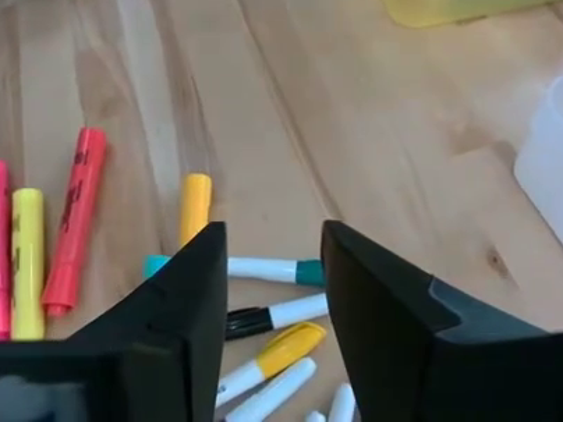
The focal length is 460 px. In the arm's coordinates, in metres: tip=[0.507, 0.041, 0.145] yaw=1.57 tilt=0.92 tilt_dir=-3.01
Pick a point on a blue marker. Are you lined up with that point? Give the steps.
Blue marker: at (272, 269)
Going straight down, the gripper lands at: (308, 350)
Offset right in the image ≈ -0.016 m
Offset up in the image ≈ 0.042 m
Image right, in the arm's axes = (cos(yaw), sin(yaw)) = (cos(1.57), sin(1.57)) = (0.001, 1.000)
Image up, in the arm's axes = (-sin(yaw), cos(yaw)) = (-1.000, 0.001)
Move = offset right * image right + offset up * image up = -0.016 * (0.001, 1.000) + 0.042 * (-1.000, 0.001) = (-0.042, -0.016) m
Goal = tip + move = (0.507, 0.041) + (-0.042, -0.016) = (0.465, 0.025) m
Length of the move = sqrt((-0.042)^2 + (-0.016)^2) = 0.045 m
Lined up (within 0.02 m)? 0.045 >= 0.02, so no
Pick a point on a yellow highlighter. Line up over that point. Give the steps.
Yellow highlighter: at (27, 247)
Going straight down, the gripper lands at: (308, 350)
Offset right in the image ≈ -0.158 m
Offset up in the image ≈ 0.057 m
Image right, in the arm's axes = (cos(yaw), sin(yaw)) = (cos(1.57), sin(1.57)) = (0.001, 1.000)
Image up, in the arm's axes = (-sin(yaw), cos(yaw)) = (-1.000, 0.001)
Move = offset right * image right + offset up * image up = -0.158 * (0.001, 1.000) + 0.057 * (-1.000, 0.001) = (-0.057, -0.158) m
Goal = tip + move = (0.507, 0.041) + (-0.057, -0.158) = (0.450, -0.117) m
Length of the move = sqrt((-0.057)^2 + (-0.158)^2) = 0.168 m
Lined up already (within 0.02 m)? 0.168 >= 0.02, so no
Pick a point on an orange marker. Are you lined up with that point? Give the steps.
Orange marker: at (62, 290)
Going straight down, the gripper lands at: (308, 350)
Offset right in the image ≈ -0.132 m
Offset up in the image ≈ 0.032 m
Image right, in the arm's axes = (cos(yaw), sin(yaw)) = (cos(1.57), sin(1.57)) = (0.001, 1.000)
Image up, in the arm's axes = (-sin(yaw), cos(yaw)) = (-1.000, 0.001)
Move = offset right * image right + offset up * image up = -0.132 * (0.001, 1.000) + 0.032 * (-1.000, 0.001) = (-0.032, -0.132) m
Goal = tip + move = (0.507, 0.041) + (-0.032, -0.132) = (0.475, -0.091) m
Length of the move = sqrt((-0.032)^2 + (-0.132)^2) = 0.136 m
Lined up (within 0.02 m)? 0.136 >= 0.02, so no
